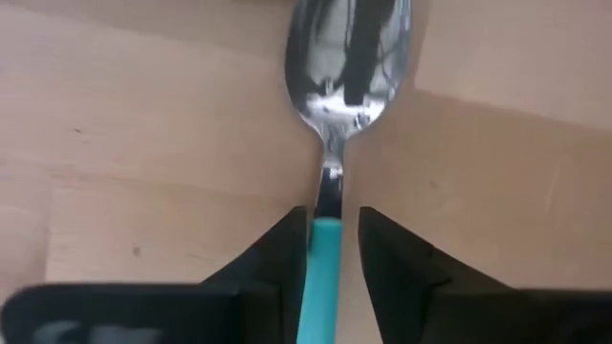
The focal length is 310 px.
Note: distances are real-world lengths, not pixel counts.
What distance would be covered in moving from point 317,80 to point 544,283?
11.0 cm

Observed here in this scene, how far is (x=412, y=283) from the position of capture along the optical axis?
0.06m

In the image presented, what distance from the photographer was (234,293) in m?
0.03

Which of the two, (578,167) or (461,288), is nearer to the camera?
(461,288)

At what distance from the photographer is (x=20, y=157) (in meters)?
0.09

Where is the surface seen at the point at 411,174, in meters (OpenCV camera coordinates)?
(0.035, 0.000, 0.103)

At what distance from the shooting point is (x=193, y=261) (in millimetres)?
104

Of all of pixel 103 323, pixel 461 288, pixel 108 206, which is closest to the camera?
pixel 103 323

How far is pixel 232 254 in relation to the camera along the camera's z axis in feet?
0.34

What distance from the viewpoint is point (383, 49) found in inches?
3.62

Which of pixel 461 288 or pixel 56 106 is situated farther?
pixel 56 106

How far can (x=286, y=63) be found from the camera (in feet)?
0.31

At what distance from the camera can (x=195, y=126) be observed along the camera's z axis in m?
0.10

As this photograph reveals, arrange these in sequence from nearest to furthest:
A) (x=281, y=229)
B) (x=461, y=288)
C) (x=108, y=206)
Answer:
(x=461, y=288) < (x=281, y=229) < (x=108, y=206)

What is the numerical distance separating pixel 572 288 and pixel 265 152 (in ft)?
0.40

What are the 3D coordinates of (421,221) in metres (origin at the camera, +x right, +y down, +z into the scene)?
(0.040, 0.016, 0.106)

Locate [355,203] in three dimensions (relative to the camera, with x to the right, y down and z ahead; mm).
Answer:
(17, 10, 103)

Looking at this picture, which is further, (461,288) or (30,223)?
(30,223)

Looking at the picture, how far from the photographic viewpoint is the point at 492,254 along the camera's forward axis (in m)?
0.11

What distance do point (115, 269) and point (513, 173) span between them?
13.8cm

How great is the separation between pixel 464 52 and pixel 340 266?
80 mm

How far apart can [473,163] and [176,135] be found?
97mm

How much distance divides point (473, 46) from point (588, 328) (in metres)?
0.09
